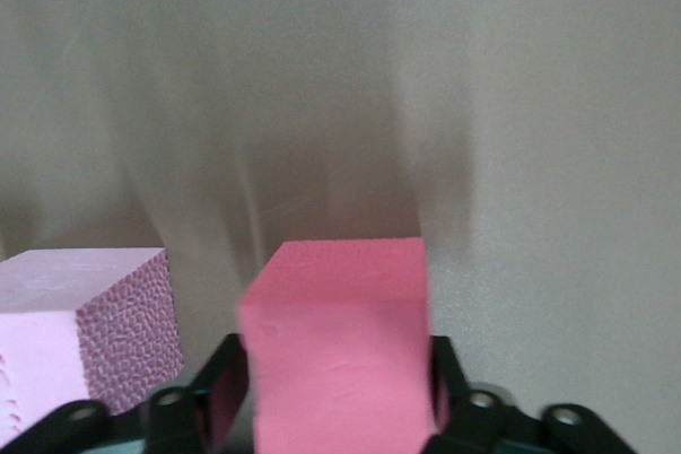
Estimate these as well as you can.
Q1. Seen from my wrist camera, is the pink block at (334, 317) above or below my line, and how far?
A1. up 3.3 centimetres

